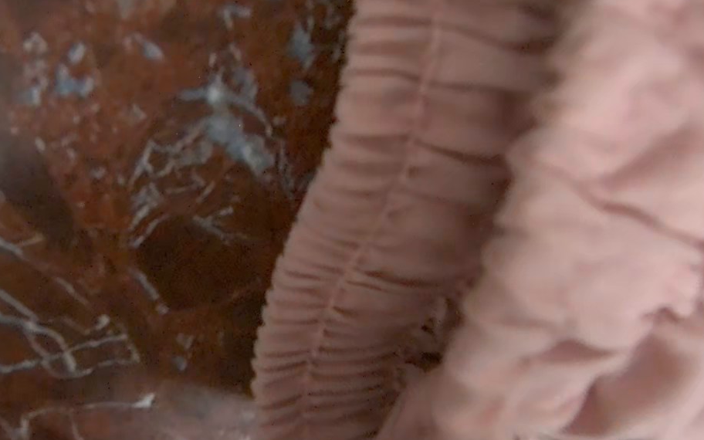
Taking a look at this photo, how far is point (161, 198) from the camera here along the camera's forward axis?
0.074 metres

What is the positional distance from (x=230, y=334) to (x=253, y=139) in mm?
33

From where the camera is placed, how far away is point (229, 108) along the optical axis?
0.073m

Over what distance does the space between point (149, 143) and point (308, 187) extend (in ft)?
0.085

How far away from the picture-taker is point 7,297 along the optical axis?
2.73 inches

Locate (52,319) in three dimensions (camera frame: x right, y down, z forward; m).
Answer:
(-0.047, 0.015, 0.074)

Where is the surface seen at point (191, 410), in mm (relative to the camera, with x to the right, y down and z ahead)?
(-30, 33, 92)

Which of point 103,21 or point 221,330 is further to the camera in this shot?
point 221,330

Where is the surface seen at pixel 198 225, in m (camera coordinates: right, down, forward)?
(-0.024, 0.001, 0.078)

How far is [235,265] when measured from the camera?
0.084 m

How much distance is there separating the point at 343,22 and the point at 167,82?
26 mm

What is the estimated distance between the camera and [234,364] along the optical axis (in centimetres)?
9.2

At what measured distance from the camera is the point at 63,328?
75 mm

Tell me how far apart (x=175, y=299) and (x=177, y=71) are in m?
0.034

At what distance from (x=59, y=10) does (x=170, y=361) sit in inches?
2.16

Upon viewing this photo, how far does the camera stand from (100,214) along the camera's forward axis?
0.071 meters

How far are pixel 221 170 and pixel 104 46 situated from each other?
2.3cm

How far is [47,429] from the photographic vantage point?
8.1cm

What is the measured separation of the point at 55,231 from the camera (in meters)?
0.069
